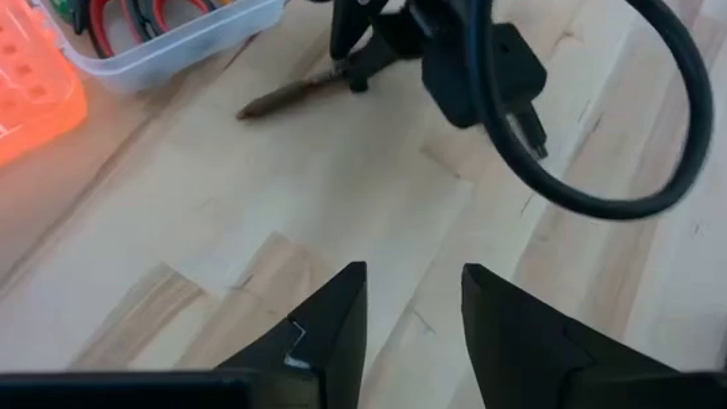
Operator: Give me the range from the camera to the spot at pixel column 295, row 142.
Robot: It's 27.2 cm away.
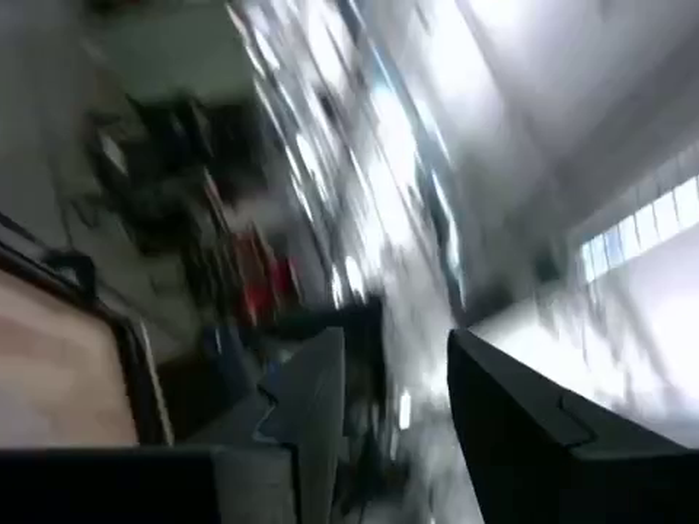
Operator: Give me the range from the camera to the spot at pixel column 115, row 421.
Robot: It's 60.6 cm away.
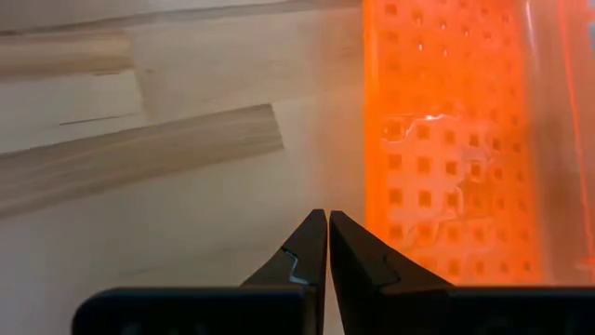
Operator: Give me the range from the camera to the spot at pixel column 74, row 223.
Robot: It's 13.7 cm away.
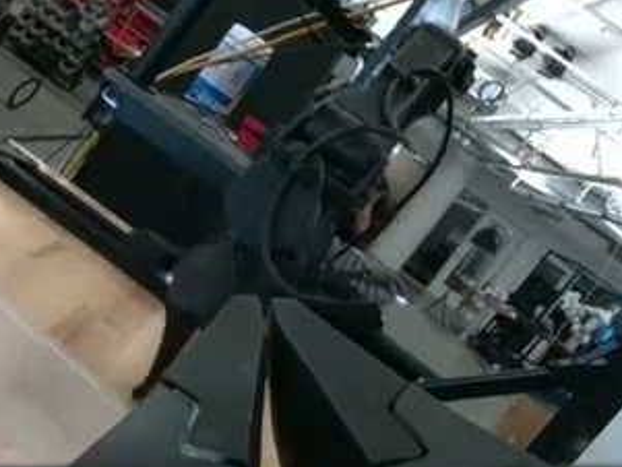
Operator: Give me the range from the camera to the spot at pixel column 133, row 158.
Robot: It's 121.4 cm away.
